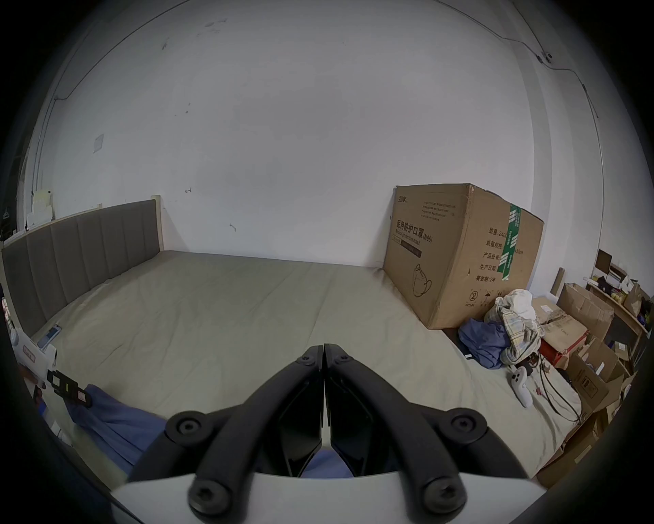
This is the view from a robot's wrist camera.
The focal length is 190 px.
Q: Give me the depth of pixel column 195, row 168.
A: 36.0 in.
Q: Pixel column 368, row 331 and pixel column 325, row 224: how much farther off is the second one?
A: 20.0 in.
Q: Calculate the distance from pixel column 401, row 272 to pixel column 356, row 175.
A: 22.5 in.
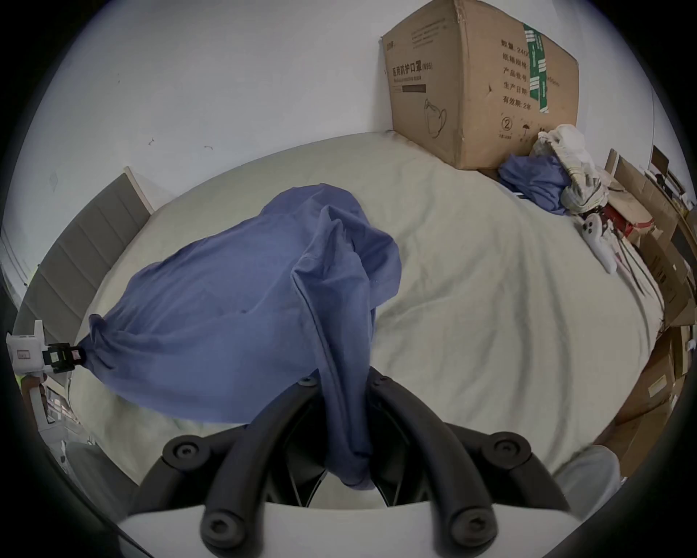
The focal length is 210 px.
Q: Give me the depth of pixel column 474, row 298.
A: 8.2 in.
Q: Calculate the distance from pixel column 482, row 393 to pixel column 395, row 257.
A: 6.7 in.
